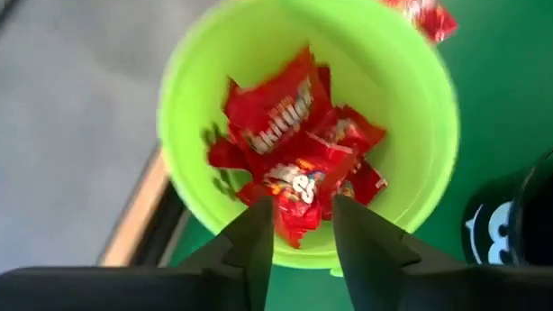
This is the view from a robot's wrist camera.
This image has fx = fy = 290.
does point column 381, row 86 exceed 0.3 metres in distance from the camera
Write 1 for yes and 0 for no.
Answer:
0
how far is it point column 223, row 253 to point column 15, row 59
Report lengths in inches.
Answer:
Around 13.7 inches, point to point.
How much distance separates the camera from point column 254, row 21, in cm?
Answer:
I'd say 17.1 centimetres.
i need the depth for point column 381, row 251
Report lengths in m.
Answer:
Somewhere near 0.066 metres.
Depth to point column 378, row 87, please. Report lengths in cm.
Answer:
It's roughly 19.3 centimetres from the lens.
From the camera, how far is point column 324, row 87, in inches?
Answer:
That's 8.7 inches.
